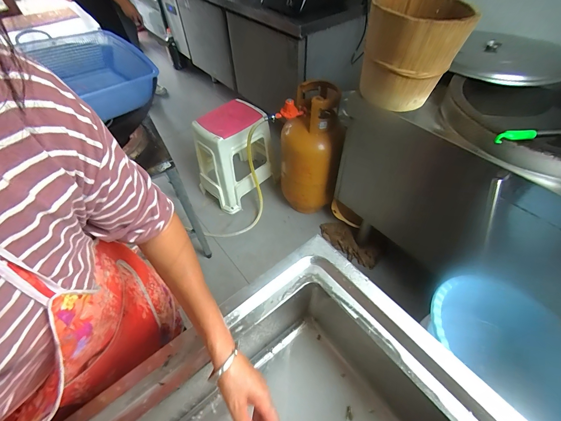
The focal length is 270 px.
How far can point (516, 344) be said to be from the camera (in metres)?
0.72

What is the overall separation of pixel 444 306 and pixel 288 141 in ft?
3.10

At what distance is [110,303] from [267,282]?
25.9 centimetres

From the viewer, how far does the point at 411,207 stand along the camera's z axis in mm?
1063

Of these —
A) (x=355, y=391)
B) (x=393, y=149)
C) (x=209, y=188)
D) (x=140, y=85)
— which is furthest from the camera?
(x=209, y=188)

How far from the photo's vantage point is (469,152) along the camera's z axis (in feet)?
2.49

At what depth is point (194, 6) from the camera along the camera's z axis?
2.21m

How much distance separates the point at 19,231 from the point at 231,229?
4.647 feet

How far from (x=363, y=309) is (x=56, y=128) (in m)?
0.47

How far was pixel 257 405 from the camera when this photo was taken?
13.89 inches

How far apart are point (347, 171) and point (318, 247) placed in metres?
0.76

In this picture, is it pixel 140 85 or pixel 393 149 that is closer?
pixel 140 85

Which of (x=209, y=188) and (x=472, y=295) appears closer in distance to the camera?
(x=472, y=295)

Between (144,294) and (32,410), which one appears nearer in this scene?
(32,410)

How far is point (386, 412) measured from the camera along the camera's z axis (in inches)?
21.06

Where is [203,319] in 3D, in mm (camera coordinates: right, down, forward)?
(-103, 147, 368)

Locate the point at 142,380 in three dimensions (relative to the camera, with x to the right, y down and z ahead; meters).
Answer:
(-0.207, 0.255, 0.411)

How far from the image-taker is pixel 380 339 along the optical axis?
17.30 inches

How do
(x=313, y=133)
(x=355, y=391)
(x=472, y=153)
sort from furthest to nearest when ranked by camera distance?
1. (x=313, y=133)
2. (x=472, y=153)
3. (x=355, y=391)

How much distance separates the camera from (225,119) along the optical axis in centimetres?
141.9

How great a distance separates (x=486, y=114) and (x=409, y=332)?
3.146 feet

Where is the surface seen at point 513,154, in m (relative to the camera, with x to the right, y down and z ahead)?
(0.622, -0.150, 0.727)

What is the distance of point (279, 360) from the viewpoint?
0.60m
